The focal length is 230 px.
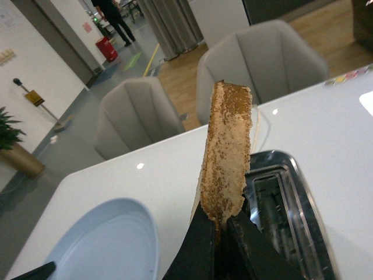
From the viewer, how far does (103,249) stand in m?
0.30

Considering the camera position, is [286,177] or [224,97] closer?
[224,97]

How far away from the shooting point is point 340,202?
456 millimetres

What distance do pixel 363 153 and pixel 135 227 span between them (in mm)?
503

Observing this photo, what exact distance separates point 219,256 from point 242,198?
0.86 inches

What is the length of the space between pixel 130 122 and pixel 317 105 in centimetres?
81.9

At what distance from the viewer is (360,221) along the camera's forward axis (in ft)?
1.37

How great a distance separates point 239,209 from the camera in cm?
8.2

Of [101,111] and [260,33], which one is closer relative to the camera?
[260,33]

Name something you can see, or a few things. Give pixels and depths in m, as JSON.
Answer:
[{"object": "bread", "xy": [224, 155], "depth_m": 0.088}, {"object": "toaster", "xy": [286, 215], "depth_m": 0.304}, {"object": "plate", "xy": [108, 244], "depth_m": 0.303}]

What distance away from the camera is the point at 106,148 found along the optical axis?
1.13 metres

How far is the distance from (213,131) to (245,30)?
937 mm

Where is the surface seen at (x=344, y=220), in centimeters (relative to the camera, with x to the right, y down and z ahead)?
(29.5, 14.5, 43.2)

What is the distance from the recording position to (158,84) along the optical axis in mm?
1024

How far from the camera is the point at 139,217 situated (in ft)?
0.99

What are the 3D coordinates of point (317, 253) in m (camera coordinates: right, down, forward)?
(0.141, 0.120, 0.248)

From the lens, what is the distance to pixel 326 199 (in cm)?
47.1
